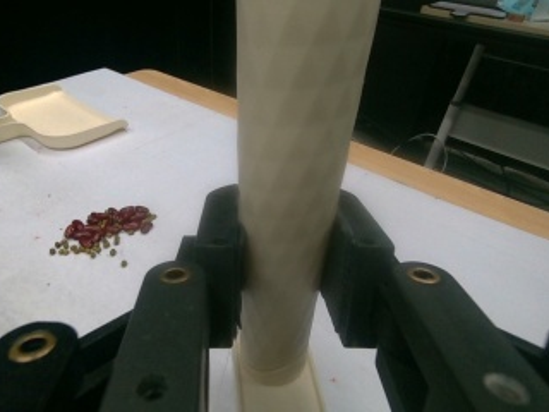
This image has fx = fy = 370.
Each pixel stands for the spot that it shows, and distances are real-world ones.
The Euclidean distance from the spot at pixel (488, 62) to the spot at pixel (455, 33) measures 50.7 centimetres.
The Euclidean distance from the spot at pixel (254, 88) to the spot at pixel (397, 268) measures 4.5 centimetres.
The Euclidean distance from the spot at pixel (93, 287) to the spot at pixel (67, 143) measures 23.0 centimetres.
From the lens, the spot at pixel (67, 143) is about 42.6 centimetres away.
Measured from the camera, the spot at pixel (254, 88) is 6.9 centimetres away.
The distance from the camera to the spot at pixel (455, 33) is 98.3 centimetres.
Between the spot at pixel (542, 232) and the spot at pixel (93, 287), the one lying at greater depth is the spot at pixel (542, 232).
